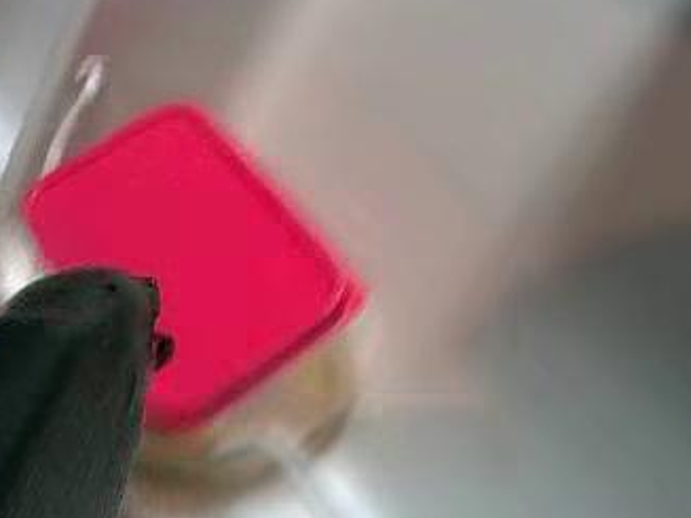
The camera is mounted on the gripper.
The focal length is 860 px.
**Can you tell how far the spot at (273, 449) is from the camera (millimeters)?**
It's 241 mm away.

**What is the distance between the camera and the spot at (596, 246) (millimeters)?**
Maybe 199 mm.

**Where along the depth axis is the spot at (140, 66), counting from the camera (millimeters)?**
The spot at (140, 66) sits about 246 mm away.

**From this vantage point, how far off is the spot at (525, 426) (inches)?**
8.3 in.

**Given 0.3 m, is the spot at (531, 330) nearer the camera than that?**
Yes.

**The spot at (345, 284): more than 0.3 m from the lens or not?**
No.

